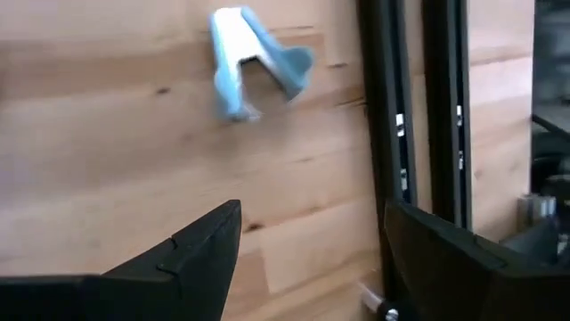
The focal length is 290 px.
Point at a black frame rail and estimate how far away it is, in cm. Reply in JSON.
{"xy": [446, 50], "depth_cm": 19.8}
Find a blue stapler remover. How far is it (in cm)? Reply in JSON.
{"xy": [242, 40], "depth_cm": 14.2}
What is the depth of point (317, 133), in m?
0.185
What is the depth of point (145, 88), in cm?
14.2
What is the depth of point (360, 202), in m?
0.207
